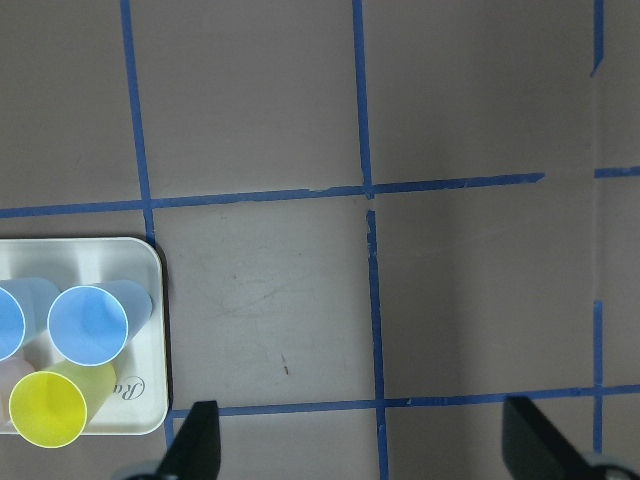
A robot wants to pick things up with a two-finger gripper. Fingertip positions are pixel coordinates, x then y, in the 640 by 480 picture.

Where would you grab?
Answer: [[87, 274], [135, 349]]

